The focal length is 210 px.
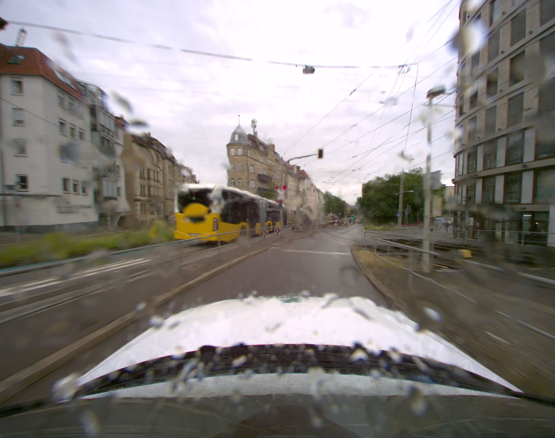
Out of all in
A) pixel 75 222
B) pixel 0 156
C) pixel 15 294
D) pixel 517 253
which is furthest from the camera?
pixel 75 222

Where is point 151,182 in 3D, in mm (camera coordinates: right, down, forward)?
(-25197, -6706, 40165)

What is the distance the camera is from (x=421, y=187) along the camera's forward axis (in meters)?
53.6

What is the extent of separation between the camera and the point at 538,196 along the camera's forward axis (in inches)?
558

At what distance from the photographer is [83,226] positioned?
24167 mm

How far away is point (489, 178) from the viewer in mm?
17080

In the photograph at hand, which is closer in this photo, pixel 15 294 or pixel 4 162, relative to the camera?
pixel 15 294

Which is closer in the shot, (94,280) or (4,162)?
(94,280)

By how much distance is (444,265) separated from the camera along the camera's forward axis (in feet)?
23.6

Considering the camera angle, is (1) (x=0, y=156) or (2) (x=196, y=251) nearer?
(2) (x=196, y=251)

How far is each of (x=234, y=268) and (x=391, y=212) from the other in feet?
155

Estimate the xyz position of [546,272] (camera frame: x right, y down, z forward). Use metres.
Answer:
(7.65, 1.56, 6.00)

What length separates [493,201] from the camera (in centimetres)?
1677

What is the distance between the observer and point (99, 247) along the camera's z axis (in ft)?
30.2

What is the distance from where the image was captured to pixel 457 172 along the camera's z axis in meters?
21.6

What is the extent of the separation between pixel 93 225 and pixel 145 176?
1673cm

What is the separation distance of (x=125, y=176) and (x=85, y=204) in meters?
12.9

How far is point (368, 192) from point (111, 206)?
216ft

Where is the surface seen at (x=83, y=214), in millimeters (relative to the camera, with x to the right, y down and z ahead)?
(-22977, -331, 24078)

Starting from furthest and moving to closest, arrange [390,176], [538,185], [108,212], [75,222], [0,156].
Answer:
[390,176] → [108,212] → [75,222] → [0,156] → [538,185]

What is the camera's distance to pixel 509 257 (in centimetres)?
964

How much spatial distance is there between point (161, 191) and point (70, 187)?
25.5 m

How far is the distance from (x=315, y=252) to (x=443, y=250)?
300 inches
